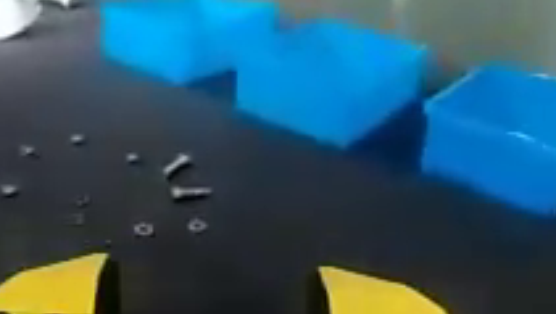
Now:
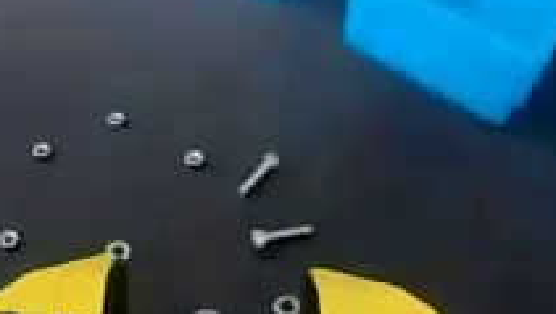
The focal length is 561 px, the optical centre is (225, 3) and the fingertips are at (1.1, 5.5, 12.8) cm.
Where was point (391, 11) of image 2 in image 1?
[266, 79]
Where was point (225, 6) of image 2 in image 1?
[145, 92]
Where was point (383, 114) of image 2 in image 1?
[268, 152]
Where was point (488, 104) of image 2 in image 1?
[340, 135]
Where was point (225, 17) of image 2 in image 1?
[145, 99]
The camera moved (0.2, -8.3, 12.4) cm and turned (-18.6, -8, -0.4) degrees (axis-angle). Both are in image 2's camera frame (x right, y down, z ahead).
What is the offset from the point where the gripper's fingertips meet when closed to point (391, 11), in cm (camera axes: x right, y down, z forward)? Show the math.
In image 1: (266, 79)
Lens distortion: small
Corrected for the turn = (266, 79) rotated by (18.6, 8, 0.4) degrees = (348, -105)
Parallax in y = -105 - 11 = -116 px
Pixels from centre = -105 - 3 = -108 px
Depth = (focal length * move down - pixels from centre * move ahead) / parallax = (561 * (-8.3) - (-108) * 12.4) / (-116) = (-4656.3 - (-1339.2)) / (-116) = -3317.1 / (-116) = 28.6 cm
Right of the camera ≈ 8.7 cm
Down from the camera ≈ 0.4 cm
From the fingertips = (right, down, depth) - fingertips = (8.7, 0.4, 28.6) - (1.1, 5.5, 12.8) = (7.6, -5.1, 15.8) cm
If I closed now, would that point be between the fingertips? no
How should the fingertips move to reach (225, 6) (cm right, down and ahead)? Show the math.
In image 1: (145, 92)
Lens distortion: small
Corrected for the turn = (145, 92) rotated by (18.6, 8, 0.4) degrees = (225, -92)
Parallax in y = -92 - 6 = -98 px
Pixels from centre = -92 - 3 = -95 px
Depth = (focal length * move down - pixels from centre * move ahead) / parallax = (561 * (-8.3) - (-95) * 12.4) / (-98) = (-4656.3 - (-1178)) / (-98) = -3478.3 / (-98) = 35.5 cm
Right of the camera = (x - centre x) * depth / focal length = (225 - 225) * 35.5 / 561 = 0.0 cm
Down from the camera = (y - centre y) * depth / focal length = (6 - 3) * 35.5 / 561 = 0.2 cm
From the fingertips = (right, down, depth) - fingertips = (0.0, 0.2, 35.5) - (1.1, 5.5, 12.8) = (-1.1, -5.3, 22.7) cm
If I closed now, would that point be between the fingertips? no
